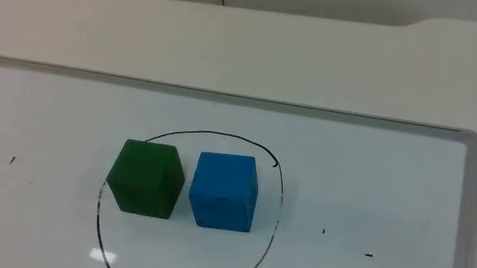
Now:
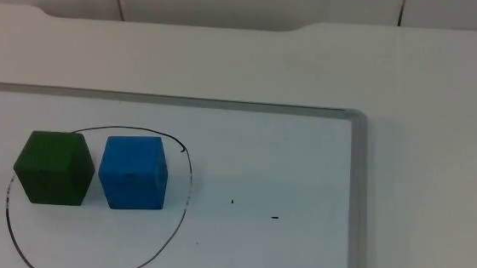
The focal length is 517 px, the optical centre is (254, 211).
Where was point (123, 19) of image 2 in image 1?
[223, 3]
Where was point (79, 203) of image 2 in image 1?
[167, 217]
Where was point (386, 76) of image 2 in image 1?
out of view
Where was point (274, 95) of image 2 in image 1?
[379, 106]
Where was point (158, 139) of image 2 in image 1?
[252, 158]
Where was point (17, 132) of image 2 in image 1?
[112, 130]
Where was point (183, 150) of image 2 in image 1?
[275, 165]
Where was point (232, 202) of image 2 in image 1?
[323, 231]
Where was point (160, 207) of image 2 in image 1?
[247, 230]
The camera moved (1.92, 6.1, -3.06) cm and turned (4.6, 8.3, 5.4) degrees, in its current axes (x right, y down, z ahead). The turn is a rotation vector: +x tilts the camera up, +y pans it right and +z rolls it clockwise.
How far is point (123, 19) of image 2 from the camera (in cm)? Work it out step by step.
In image 1: (223, 3)
Lens distortion: small
With the camera's turn undone = (223, 3) rotated by (-4.6, -8.3, -5.4) degrees = (131, 53)
Disparity in y = 53 - 19 = 34 px
Pixels from centre = 53 - 211 = -158 px
Depth = (focal length * move down - pixels from centre * move ahead) / disparity = (517 * 6.1 - (-158) * (-3.06)) / 34 = (3153.7 - 483.48) / 34 = 2670.22 / 34 = 78.5 cm
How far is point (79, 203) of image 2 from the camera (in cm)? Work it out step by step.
In image 1: (167, 217)
Lens distortion: small
With the camera's turn undone = (167, 217) rotated by (-4.6, -8.3, -5.4) degrees = (90, 272)
Disparity in y = 272 - 203 = 69 px
Pixels from centre = 272 - 211 = 61 px
Depth = (focal length * move down - pixels from centre * move ahead) / disparity = (517 * 6.1 - 61 * (-3.06)) / 69 = (3153.7 - (-186.66)) / 69 = 3340.36 / 69 = 48.4 cm
